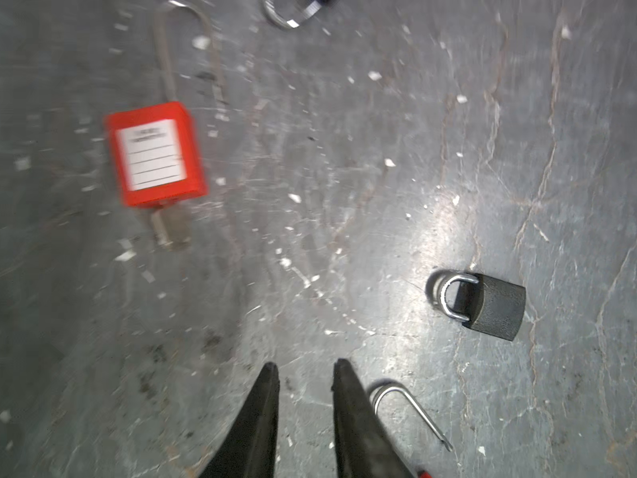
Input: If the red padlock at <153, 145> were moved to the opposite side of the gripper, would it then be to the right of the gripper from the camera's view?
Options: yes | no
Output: yes
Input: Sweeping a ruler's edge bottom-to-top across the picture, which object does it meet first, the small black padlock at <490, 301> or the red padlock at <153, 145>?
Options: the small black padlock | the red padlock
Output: the small black padlock
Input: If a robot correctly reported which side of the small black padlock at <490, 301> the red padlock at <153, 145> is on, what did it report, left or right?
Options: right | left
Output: left
